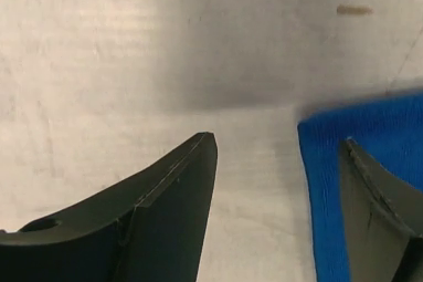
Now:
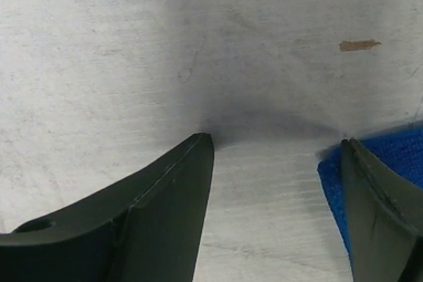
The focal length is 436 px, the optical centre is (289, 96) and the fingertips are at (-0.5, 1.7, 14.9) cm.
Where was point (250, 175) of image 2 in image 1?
[235, 131]
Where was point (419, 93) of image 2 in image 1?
[398, 62]
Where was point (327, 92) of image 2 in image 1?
[318, 54]
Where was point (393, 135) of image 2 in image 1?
[371, 103]
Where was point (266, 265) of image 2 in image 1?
[238, 226]
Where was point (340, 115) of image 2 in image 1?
[326, 77]
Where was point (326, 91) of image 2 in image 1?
[317, 53]
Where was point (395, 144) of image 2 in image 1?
[372, 110]
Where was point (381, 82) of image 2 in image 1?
[367, 48]
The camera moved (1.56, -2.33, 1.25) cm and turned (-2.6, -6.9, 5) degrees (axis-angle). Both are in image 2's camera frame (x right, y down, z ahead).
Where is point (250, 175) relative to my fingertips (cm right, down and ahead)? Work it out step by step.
In image 1: (235, 131)
Lens distortion: small
With the camera's turn undone = (235, 131) rotated by (2.6, 6.9, -5) degrees = (290, 113)
Shift in y = 113 − 175 = -62 px
Pixels from centre = 113 − 96 = 17 px
Depth = (focal length × move down − pixels from centre × move ahead) ÷ shift = (436 × (-2.33) − 17 × 1.25) ÷ (-62) = (-1015.88 − 21.25) ÷ (-62) = -1037.13 ÷ (-62) = 16.7 cm
Right of the camera = (x − centre x) × depth ÷ focal length = (250 − 289) × 16.7 ÷ 436 = -1.5 cm
Down from the camera = (y − centre y) × depth ÷ focal length = (175 − 96) × 16.7 ÷ 436 = 3.0 cm
Offset = (right, down, depth) − fingertips = (-1.5, 3.0, 16.7) − (-0.5, 1.7, 14.9) = (-1.0, 1.3, 1.8) cm
Between the fingers? no
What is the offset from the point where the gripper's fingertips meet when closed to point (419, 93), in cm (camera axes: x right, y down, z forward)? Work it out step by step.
In image 1: (398, 62)
Lens distortion: small
With the camera's turn undone = (398, 62) rotated by (2.6, 6.9, -5) degrees = (452, 28)
Shift in y = 28 − 93 = -65 px
Pixels from centre = 28 − 96 = -68 px
Depth = (focal length × move down − pixels from centre × move ahead) ÷ shift = (436 × (-2.33) − (-68) × 1.25) ÷ (-65) = (-1015.88 − (-85)) ÷ (-65) = -930.88 ÷ (-65) = 14.3 cm
Right of the camera = (x − centre x) × depth ÷ focal length = (419 − 289) × 14.3 ÷ 436 = 4.3 cm
Down from the camera = (y − centre y) × depth ÷ focal length = (93 − 96) × 14.3 ÷ 436 = -0.1 cm
Offset = (right, down, depth) − fingertips = (4.3, -0.1, 14.3) − (-0.5, 1.7, 14.9) = (4.8, -1.8, -0.6) cm
Between the fingers? maybe
